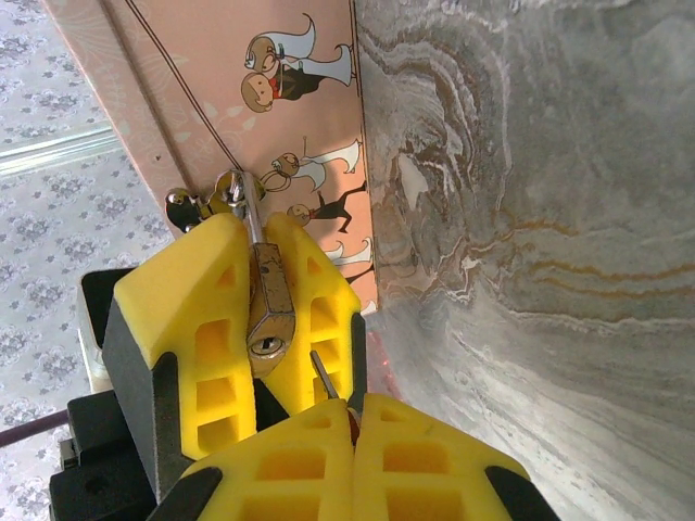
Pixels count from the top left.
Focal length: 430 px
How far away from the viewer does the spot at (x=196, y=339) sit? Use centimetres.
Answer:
10.2 centimetres or so.
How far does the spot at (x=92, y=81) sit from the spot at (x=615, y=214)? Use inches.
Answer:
About 5.6 inches apart.
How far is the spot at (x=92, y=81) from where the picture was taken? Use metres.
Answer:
0.127 metres, roughly.
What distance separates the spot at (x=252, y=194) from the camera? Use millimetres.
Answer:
I'd estimate 154 millimetres.
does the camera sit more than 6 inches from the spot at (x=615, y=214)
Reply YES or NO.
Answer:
NO
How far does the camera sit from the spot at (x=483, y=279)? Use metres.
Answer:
Close to 0.109 metres.
